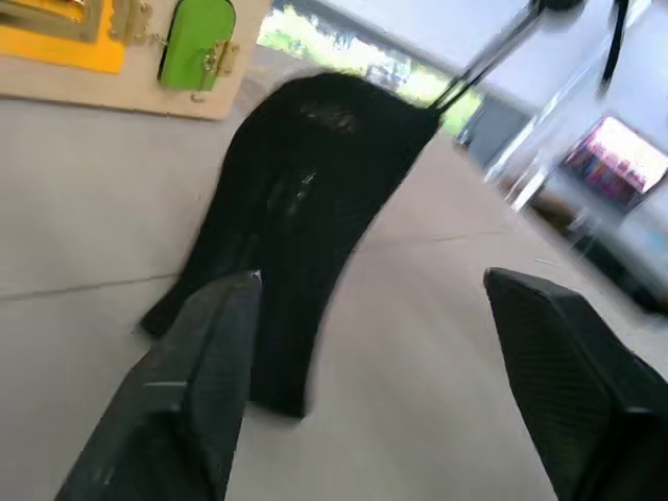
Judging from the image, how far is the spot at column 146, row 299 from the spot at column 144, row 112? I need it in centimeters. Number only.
18.5

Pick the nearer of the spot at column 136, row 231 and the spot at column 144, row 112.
spot at column 136, row 231

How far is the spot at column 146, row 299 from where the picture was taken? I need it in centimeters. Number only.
20.3

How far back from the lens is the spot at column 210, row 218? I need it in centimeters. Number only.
17.7

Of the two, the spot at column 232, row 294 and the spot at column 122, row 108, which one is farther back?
spot at column 122, row 108

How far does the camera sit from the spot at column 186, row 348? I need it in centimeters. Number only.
6.5

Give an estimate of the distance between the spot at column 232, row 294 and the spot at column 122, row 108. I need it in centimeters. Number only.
28.1

